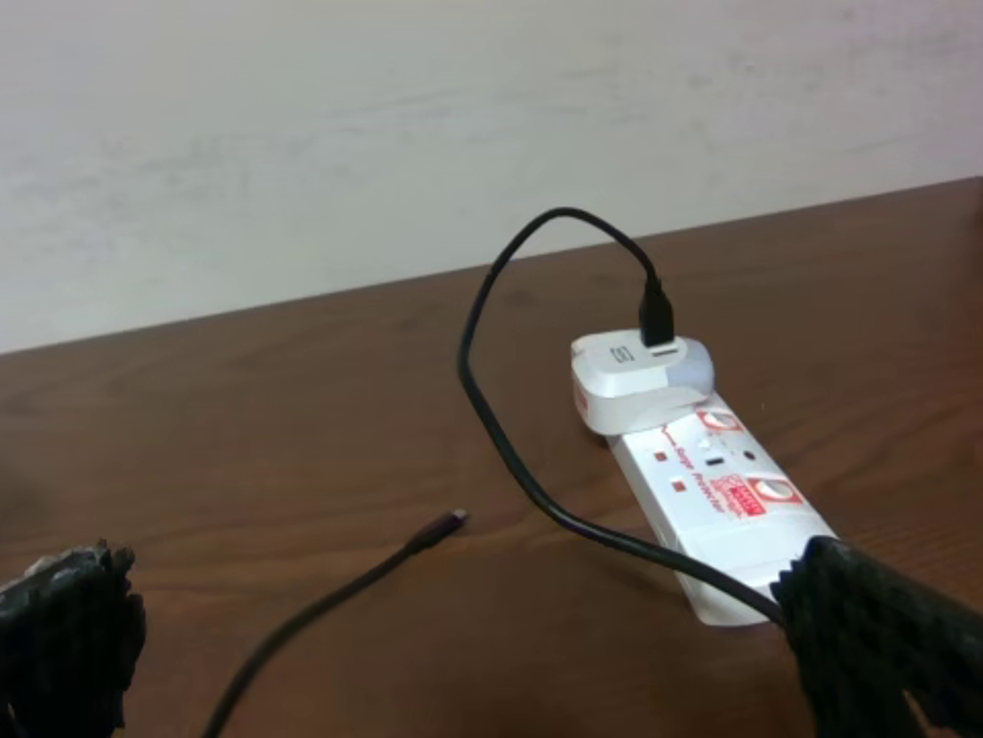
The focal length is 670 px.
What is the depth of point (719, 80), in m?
0.56
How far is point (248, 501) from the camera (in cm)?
38.6
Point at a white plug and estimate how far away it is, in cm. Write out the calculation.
Position in the image: (639, 386)
Edge pixels: (576, 389), (712, 368)
Size in the image = sqrt((712 - 576)**2 + (389 - 368)**2) = 138 px
True size ~ 6.9 cm
Depth = focal length * true size / size in the image = 670 * 6.9 / 138 = 33.5 cm
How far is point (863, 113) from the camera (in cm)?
58.3
